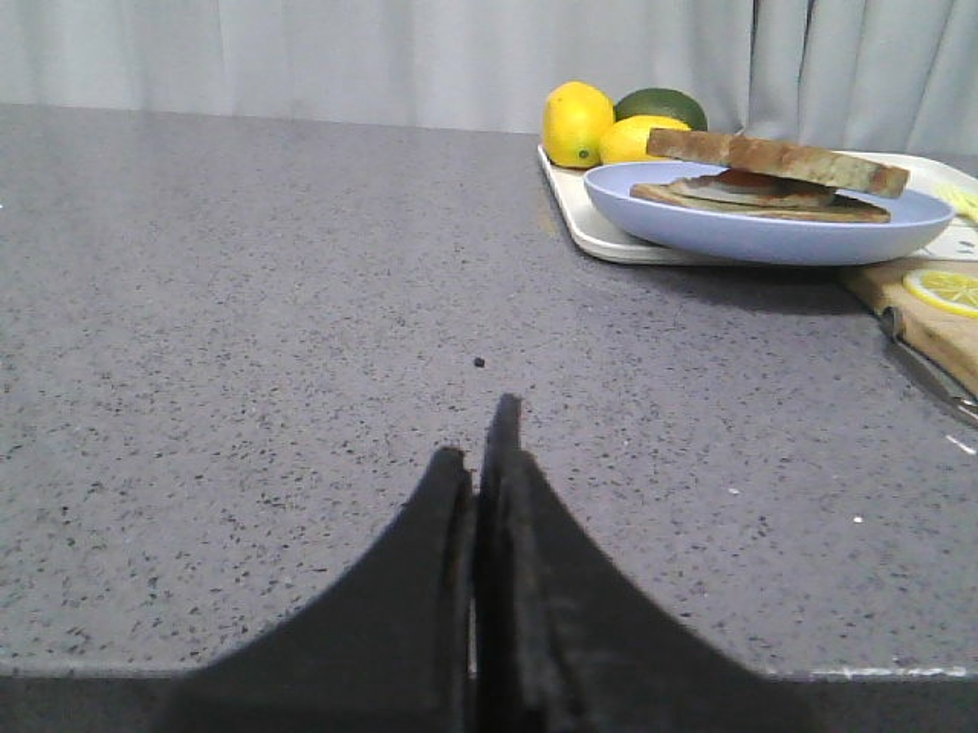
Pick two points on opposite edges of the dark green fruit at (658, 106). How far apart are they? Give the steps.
Physical size ~ 7.2 cm
Opposite edges: (618, 101), (703, 112)
Apparent size = sqrt((703 - 618)**2 + (112 - 101)**2) = 86 px
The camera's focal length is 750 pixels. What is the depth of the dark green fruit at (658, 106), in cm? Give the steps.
Depth = focal length * physical size / apparent size = 750 * 7.2 / 86 = 62.8 cm
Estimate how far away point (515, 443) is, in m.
0.12
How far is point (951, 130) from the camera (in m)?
0.79
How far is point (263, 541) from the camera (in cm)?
24.7
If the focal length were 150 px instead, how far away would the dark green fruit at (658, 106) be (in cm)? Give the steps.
Depth = focal length * physical size / apparent size = 150 * 7.2 / 86 = 12.6 cm
